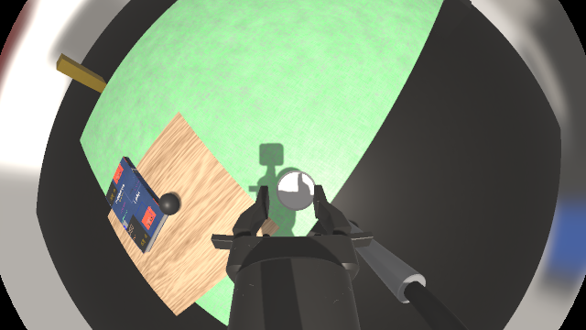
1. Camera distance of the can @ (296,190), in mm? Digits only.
309
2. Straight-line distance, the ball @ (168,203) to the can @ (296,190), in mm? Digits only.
314
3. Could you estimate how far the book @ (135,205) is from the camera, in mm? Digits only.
420
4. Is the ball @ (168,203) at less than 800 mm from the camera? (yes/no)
yes
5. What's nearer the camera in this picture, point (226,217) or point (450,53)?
point (226,217)
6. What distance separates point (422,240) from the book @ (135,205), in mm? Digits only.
1758
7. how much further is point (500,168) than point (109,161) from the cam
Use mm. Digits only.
762
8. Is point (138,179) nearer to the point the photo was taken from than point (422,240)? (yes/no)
yes
